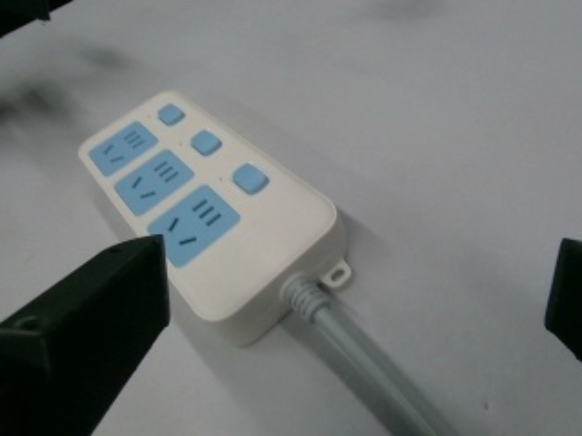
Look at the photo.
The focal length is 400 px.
1. What's the depth to point (264, 286)?
Roughly 14.9cm.
2. Depth to point (59, 340), please.
Estimated at 6.0cm.
3. Next: depth of point (233, 126) minus depth of point (220, 338).
That's about 9.1cm.
4. Estimate depth: point (541, 35).
That's 23.4cm.
5. Please determine how far apart point (479, 75) and point (541, 35) are.
Roughly 5.2cm.
